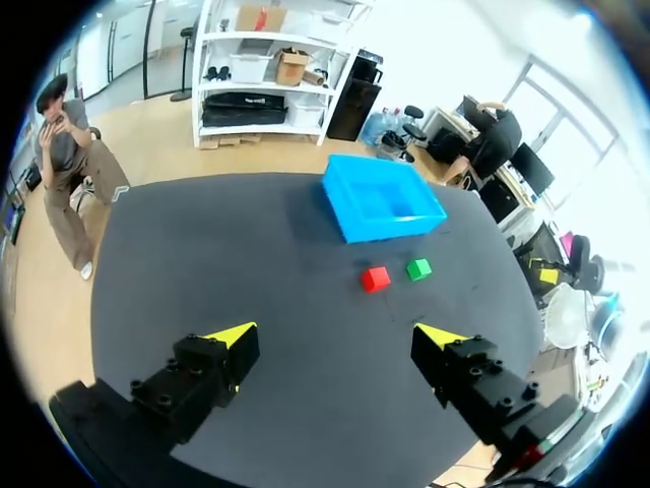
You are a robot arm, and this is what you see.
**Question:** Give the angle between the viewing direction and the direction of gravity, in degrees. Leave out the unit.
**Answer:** 37

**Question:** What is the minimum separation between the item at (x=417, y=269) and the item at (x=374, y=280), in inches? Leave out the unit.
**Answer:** 2.7

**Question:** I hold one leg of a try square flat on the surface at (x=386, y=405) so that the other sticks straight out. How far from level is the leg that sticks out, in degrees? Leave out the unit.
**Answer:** 90

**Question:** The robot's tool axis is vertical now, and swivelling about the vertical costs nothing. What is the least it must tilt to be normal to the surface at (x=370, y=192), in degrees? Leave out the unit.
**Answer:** 4

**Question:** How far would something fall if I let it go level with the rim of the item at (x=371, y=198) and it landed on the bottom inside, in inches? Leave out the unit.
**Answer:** 2.6

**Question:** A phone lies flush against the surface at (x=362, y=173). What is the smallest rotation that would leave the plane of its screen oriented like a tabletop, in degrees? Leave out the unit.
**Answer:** 83

